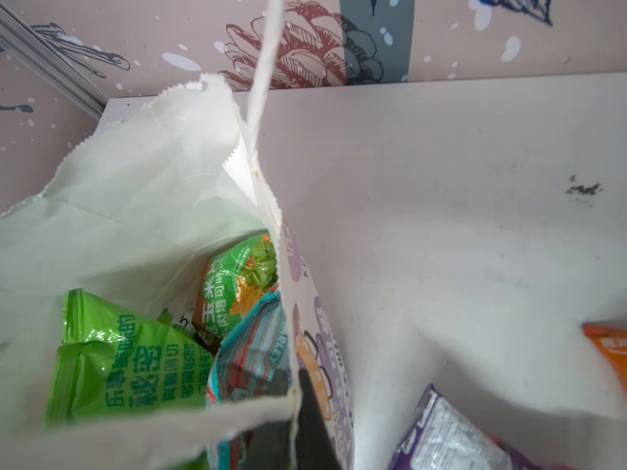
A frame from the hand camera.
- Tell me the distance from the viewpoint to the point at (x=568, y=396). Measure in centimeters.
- 25.1 centimeters
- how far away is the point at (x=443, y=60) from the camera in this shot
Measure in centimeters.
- 36.2 centimeters
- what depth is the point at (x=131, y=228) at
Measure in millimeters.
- 140 millimeters
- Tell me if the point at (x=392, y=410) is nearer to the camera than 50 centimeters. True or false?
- true
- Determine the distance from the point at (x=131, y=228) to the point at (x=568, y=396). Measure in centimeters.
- 36.8 centimeters
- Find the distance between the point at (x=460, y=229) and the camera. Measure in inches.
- 12.1 inches
